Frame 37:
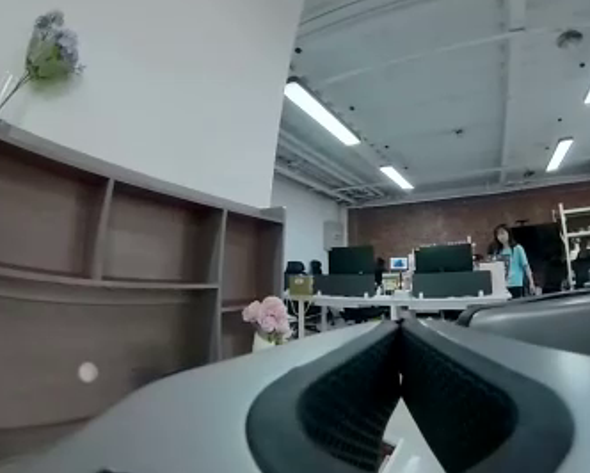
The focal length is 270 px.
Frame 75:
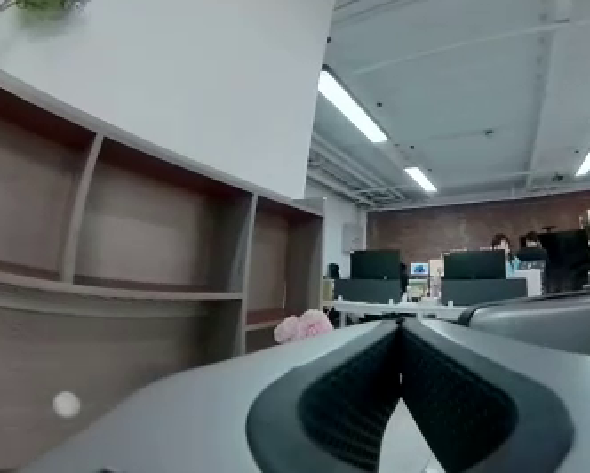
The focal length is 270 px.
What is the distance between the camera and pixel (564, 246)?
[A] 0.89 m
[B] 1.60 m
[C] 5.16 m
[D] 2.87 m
[D] 2.87 m
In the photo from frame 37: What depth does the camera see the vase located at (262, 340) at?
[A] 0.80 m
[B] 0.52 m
[A] 0.80 m
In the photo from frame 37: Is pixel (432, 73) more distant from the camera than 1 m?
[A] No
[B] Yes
[B] Yes
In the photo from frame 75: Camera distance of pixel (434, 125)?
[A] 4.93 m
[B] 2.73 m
[B] 2.73 m
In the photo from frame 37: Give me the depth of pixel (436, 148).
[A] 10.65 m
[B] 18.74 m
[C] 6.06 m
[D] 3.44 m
[D] 3.44 m
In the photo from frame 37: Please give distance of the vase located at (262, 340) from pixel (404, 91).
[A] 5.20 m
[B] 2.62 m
[B] 2.62 m
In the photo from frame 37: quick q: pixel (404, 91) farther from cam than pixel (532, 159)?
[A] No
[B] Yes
[A] No
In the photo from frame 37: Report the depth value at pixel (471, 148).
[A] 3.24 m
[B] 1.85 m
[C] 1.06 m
[A] 3.24 m
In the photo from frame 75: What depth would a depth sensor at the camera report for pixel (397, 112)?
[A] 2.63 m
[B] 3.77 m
[A] 2.63 m
